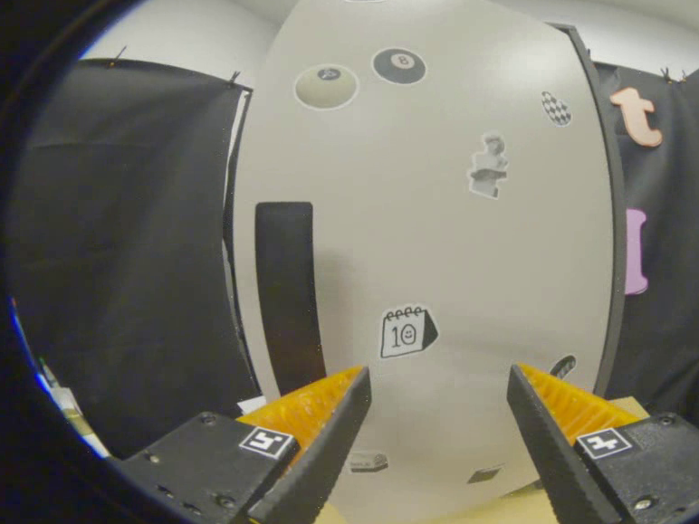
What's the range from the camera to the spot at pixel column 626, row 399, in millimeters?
493
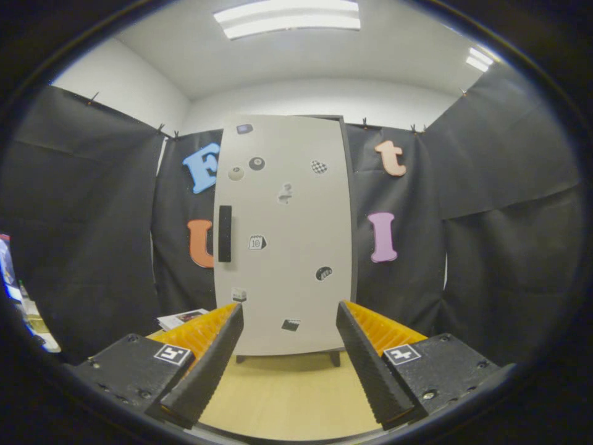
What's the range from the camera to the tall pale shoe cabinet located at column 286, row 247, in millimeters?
484
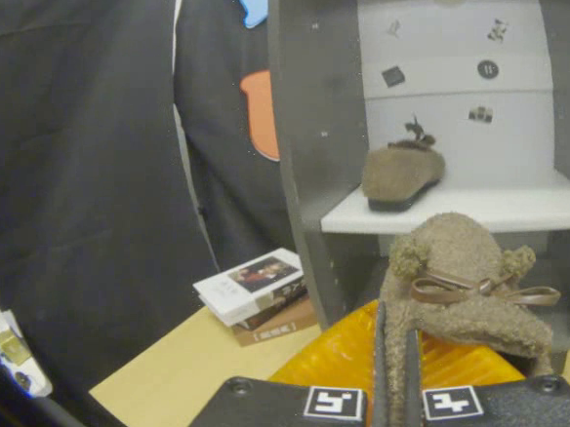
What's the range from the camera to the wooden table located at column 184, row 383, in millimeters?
531
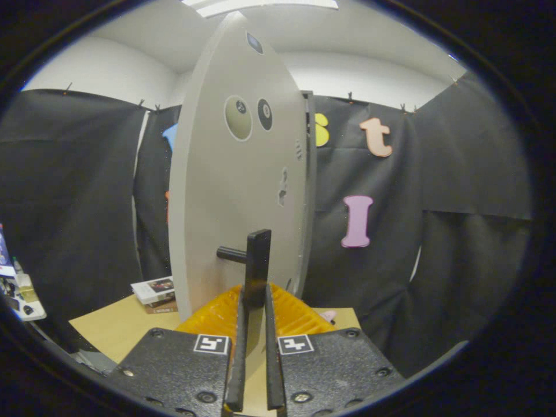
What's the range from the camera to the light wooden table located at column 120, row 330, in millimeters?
394
